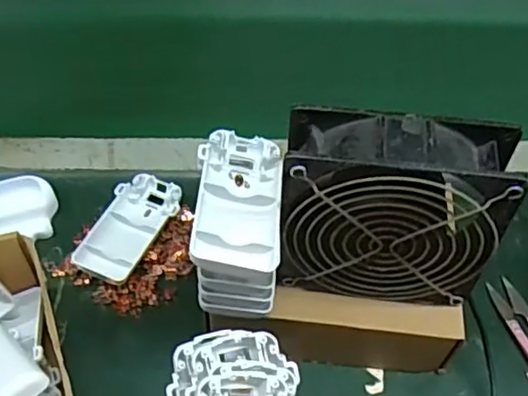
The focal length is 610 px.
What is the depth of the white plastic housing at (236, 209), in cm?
34.0
